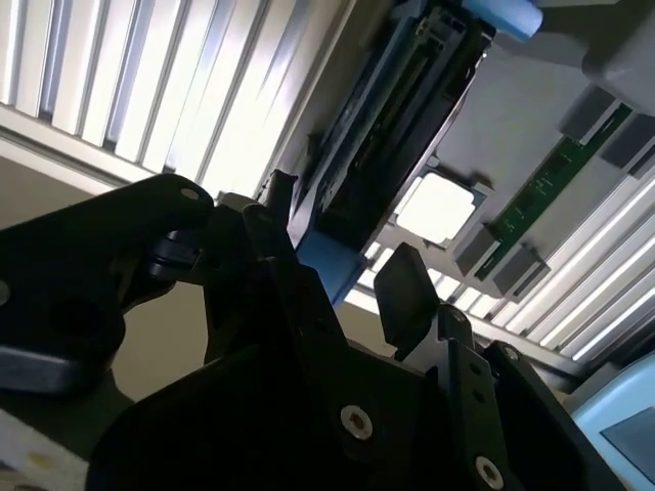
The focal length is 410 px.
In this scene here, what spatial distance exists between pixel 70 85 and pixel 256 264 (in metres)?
0.231

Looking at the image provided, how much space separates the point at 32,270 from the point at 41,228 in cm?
1.2

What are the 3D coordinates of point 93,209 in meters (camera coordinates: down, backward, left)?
(-0.007, -0.084, 0.048)

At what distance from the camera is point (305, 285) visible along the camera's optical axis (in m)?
0.095

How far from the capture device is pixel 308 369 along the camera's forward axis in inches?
2.81

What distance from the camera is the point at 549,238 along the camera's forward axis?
0.292 meters

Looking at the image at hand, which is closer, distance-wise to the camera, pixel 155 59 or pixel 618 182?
pixel 155 59

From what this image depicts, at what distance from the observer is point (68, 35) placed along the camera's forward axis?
0.769 feet

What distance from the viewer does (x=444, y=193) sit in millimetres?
260

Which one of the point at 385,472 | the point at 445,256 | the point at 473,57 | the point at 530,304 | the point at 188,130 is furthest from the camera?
the point at 530,304

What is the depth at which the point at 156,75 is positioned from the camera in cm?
24.5

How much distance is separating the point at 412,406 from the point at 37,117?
0.969 ft

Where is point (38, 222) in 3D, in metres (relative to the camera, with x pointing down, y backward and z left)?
(-0.004, -0.075, 0.054)

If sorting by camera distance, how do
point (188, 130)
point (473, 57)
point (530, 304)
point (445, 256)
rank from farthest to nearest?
point (530, 304) → point (445, 256) → point (188, 130) → point (473, 57)

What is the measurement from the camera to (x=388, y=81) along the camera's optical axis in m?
0.111

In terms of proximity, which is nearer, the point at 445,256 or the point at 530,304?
the point at 445,256

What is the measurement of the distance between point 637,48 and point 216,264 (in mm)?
121

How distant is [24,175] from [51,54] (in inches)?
3.59

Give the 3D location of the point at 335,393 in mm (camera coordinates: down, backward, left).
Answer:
(26, -69, -2)

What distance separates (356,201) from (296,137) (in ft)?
0.486

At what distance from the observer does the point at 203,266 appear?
0.102 m

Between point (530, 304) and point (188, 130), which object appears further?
point (530, 304)

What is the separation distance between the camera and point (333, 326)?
8.6 centimetres
